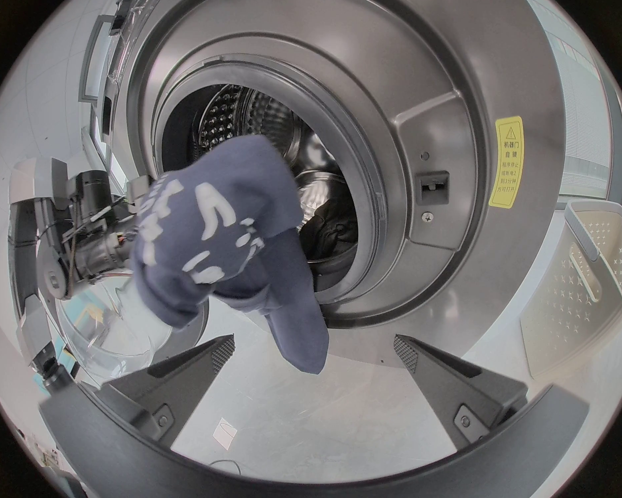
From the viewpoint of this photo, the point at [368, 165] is 10.1 cm away.
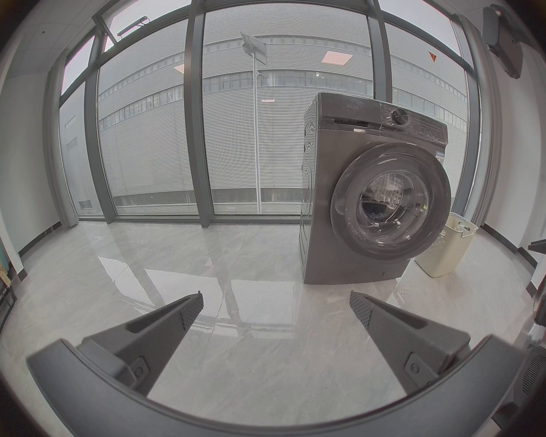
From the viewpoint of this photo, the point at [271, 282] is 79.4 cm away.
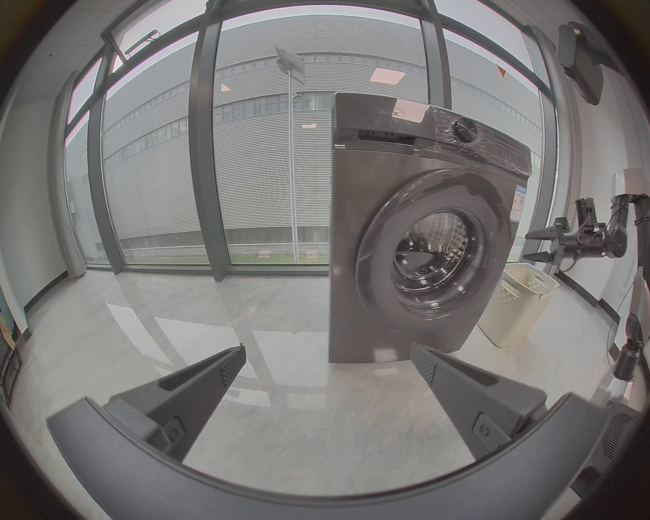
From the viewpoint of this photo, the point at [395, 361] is 61.4 cm away.
